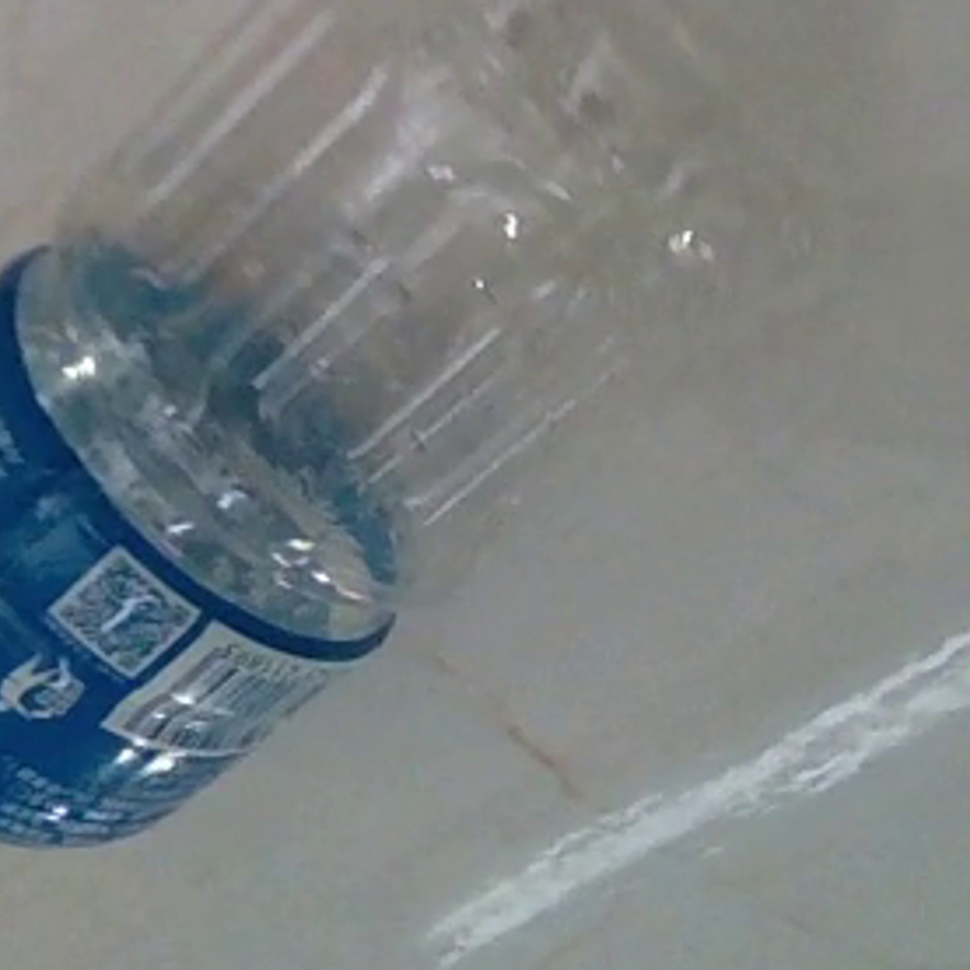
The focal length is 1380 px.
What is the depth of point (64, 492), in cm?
14.3
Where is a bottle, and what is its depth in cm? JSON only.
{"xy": [239, 411], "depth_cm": 16.9}
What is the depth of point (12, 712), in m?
0.147
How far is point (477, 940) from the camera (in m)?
0.208
